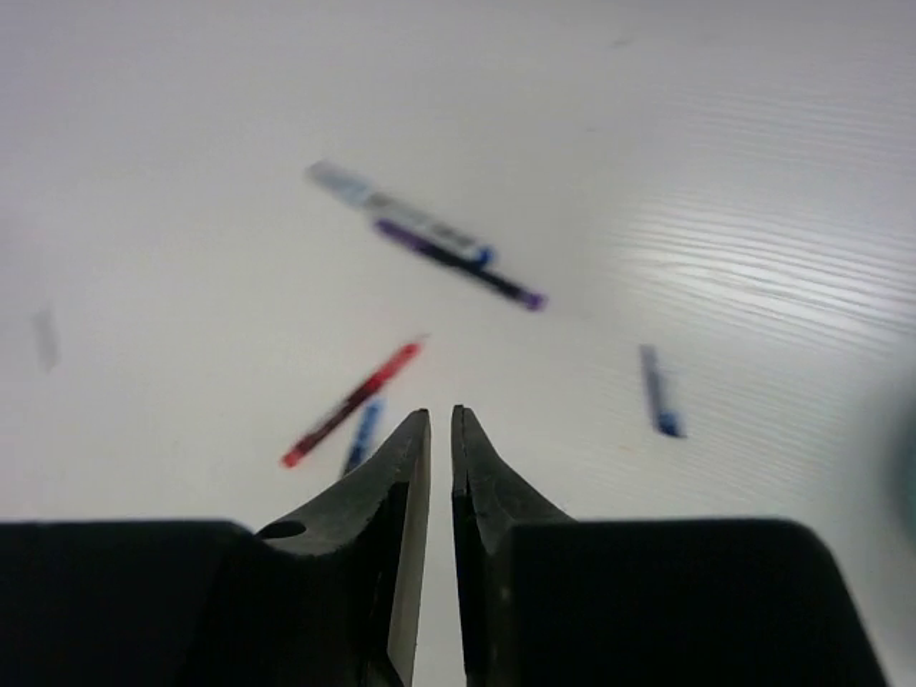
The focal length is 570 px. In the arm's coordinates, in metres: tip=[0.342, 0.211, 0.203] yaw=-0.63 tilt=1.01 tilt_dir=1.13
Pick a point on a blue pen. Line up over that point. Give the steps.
Blue pen: pixel (358, 457)
Going straight down, the gripper lands at: (541, 413)
Gap right in the picture ≈ -0.002 m
Gap up in the picture ≈ -0.006 m
Picture right, in the arm's axes = (cos(yaw), sin(yaw)) = (cos(-0.63), sin(-0.63)) = (0.808, -0.589)
Picture up, in the arm's axes = (-sin(yaw), cos(yaw)) = (0.589, 0.808)
Move = gap right × picture right + gap up × picture up = -0.002 × (0.808, -0.589) + (-0.006) × (0.589, 0.808) = (-0.005, -0.004) m
Target = tip + move = (0.342, 0.211) + (-0.005, -0.004) = (0.337, 0.207) m
Length of the move = √((-0.005)² + (-0.004)²) = 0.006 m
Lined up before moving (within 0.02 m)? 0.006 < 0.02, so yes
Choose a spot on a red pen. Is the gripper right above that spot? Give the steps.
Red pen: pixel (405, 354)
Going straight down, the gripper lands at: (541, 413)
Gap right in the picture ≈ -0.080 m
Gap up in the picture ≈ 0.035 m
Picture right, in the arm's axes = (cos(yaw), sin(yaw)) = (cos(-0.63), sin(-0.63)) = (0.808, -0.589)
Picture up, in the arm's axes = (-sin(yaw), cos(yaw)) = (0.589, 0.808)
Move = gap right × picture right + gap up × picture up = -0.080 × (0.808, -0.589) + 0.035 × (0.589, 0.808) = (-0.044, 0.075) m
Target = tip + move = (0.342, 0.211) + (-0.044, 0.075) = (0.298, 0.286) m
Length of the move = √((-0.044)² + 0.075²) = 0.087 m
Lined up (within 0.02 m)? 0.087 ≥ 0.02, so no
